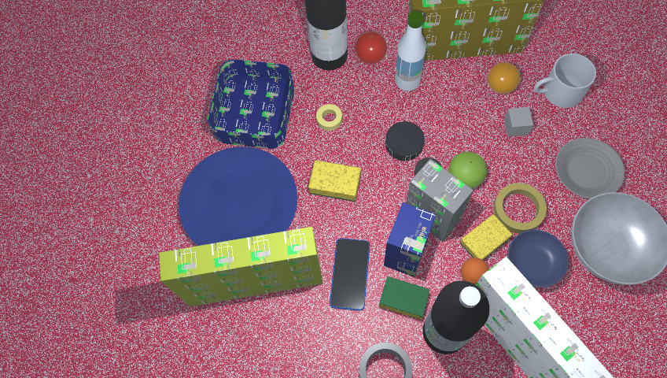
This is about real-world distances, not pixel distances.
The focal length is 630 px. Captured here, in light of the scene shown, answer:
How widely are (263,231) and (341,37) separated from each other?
1.521 ft

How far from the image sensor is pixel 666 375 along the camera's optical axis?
1.199m

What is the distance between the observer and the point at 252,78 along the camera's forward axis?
1.488 m

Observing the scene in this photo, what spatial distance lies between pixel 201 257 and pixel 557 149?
2.662 feet

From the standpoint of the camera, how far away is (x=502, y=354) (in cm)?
122.5

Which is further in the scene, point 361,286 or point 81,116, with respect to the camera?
point 81,116

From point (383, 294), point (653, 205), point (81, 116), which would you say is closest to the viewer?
point (383, 294)

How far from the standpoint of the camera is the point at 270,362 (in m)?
1.236

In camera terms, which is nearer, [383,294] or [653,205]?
[383,294]

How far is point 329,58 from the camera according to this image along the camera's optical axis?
1447mm

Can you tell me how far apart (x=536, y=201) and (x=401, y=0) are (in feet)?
1.999

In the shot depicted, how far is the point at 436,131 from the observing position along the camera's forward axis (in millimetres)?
1418

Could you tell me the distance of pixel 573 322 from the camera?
124.4 cm

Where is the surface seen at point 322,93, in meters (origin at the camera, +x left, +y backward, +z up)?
(0.025, -1.468, 0.224)

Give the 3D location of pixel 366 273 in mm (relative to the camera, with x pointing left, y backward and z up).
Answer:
(-69, -1290, -174)

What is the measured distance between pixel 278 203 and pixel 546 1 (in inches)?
32.89

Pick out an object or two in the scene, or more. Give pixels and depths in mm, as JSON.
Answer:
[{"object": "bottle", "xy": [410, 54], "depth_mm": 1332}, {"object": "phone", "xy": [350, 274], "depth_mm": 1290}, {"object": "sponge", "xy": [404, 298], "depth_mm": 1243}, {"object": "box", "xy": [408, 239], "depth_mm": 1158}]

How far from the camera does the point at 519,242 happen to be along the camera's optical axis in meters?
1.296
